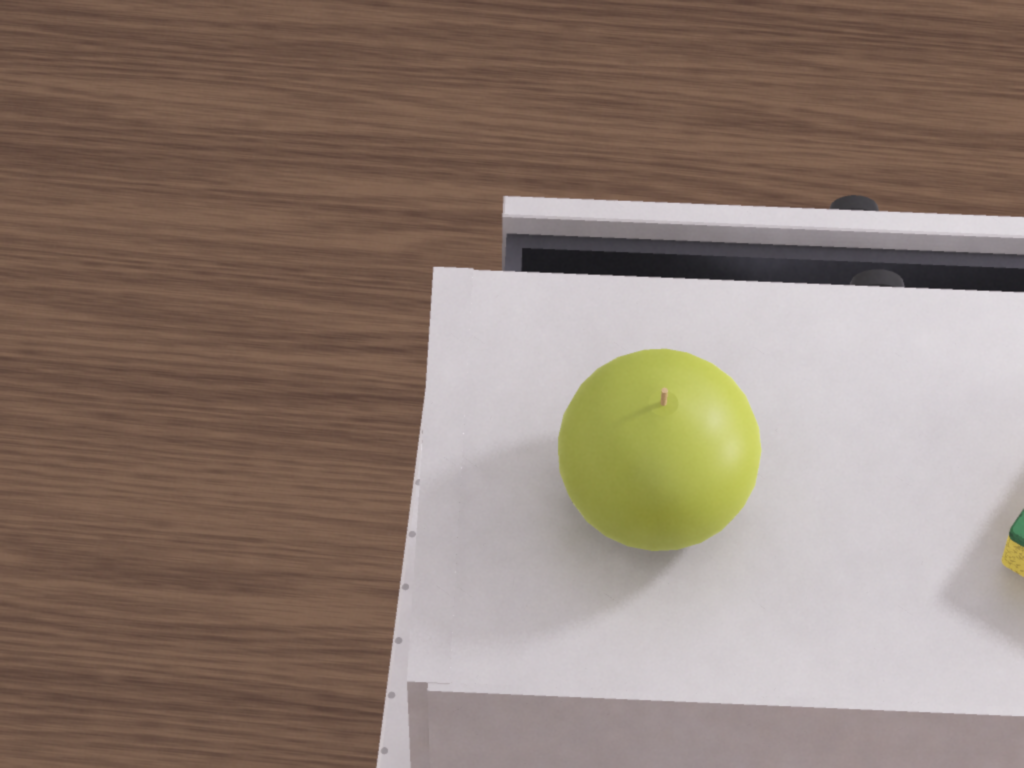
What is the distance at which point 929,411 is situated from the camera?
4.838 feet

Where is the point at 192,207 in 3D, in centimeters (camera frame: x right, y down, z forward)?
(-28.2, -15.6, 305.4)

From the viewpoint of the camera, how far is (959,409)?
1475 mm

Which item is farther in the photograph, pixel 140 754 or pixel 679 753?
pixel 140 754

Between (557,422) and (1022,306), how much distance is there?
0.21 m

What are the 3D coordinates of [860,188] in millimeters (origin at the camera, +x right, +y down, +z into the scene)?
(309, -173, 3069)

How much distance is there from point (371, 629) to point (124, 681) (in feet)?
0.68

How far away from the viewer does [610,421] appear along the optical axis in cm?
138.8

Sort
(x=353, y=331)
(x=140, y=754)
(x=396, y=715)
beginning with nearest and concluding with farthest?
1. (x=396, y=715)
2. (x=140, y=754)
3. (x=353, y=331)

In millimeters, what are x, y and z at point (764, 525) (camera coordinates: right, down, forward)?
(105, 59, 1446)

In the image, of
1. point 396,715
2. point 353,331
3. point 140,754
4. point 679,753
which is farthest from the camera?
point 353,331

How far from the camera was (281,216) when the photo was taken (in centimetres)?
305.0

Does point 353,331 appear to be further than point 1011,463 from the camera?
Yes

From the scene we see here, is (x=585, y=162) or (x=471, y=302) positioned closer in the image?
(x=471, y=302)

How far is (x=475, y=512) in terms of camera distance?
1.45m

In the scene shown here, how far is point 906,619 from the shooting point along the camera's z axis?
1425 millimetres

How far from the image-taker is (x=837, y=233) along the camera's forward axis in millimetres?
1671

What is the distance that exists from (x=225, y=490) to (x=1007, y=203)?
739 mm

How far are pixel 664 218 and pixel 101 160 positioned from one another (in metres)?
1.48

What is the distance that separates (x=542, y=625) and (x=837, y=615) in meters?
0.12

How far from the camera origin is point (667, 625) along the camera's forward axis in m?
1.42

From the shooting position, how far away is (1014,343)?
1.49 metres

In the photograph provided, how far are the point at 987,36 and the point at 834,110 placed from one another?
0.17m
